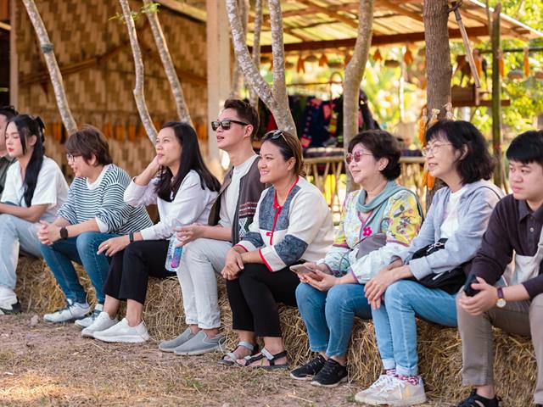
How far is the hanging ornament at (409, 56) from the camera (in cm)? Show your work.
Edge pixels: (408, 47), (408, 64)
Real size ≈ 22.5 cm
Size in pixels = 64 - 47 = 17 px
Focal length ≈ 840 px
Distance = focal length · real size / size in pixels = 840 · 22.5 / 17 = 1111.8 cm
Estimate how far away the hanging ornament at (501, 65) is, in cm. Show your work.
Edge pixels: (500, 50), (502, 77)
Real size ≈ 29.8 cm
Size in pixels = √((502 - 500)² + (77 - 50)²) = 27 px
Distance = focal length · real size / size in pixels = 840 · 29.8 / 27 = 927.1 cm
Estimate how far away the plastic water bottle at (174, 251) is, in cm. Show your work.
Edge pixels: (175, 234), (168, 271)
Real size ≈ 21.8 cm
Size in pixels = √((175 - 168)² + (271 - 234)²) = 38 px
Distance = focal length · real size / size in pixels = 840 · 21.8 / 38 = 481.9 cm
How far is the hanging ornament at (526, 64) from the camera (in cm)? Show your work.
Edge pixels: (525, 47), (527, 77)
Real size ≈ 36.5 cm
Size in pixels = √((527 - 525)² + (77 - 47)²) = 30 px
Distance = focal length · real size / size in pixels = 840 · 36.5 / 30 = 1022.0 cm
